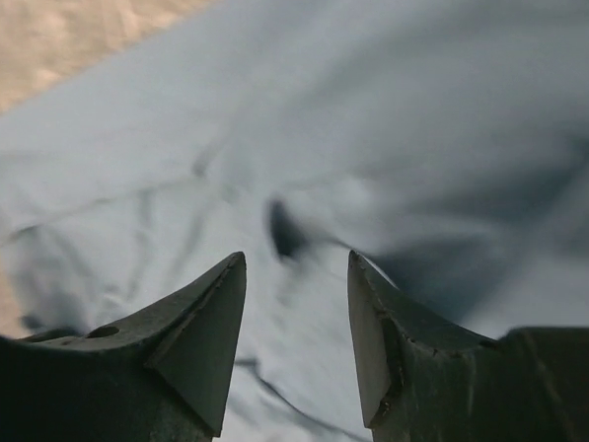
(1) I want to know how far the spot at pixel 408,174 is from the camera. In cm, please.
Solution: ~16.9cm
(2) Are the camera and the spot at pixel 484,59 separated by more than 20cm?
Solution: No
(3) Tell me the distance from the viewpoint to the spot at pixel 283,230. In cm, please.
Solution: ~22.0cm
(4) From this vantage point, how far off is the spot at pixel 425,286? In cm, please.
Solution: ~18.5cm
(5) Which of the two, the spot at pixel 236,152 or the spot at pixel 153,251, is further from the camera?
Solution: The spot at pixel 153,251
(6) Is the spot at pixel 512,74 nearer than 9.6cm to the camera or not?
Solution: No
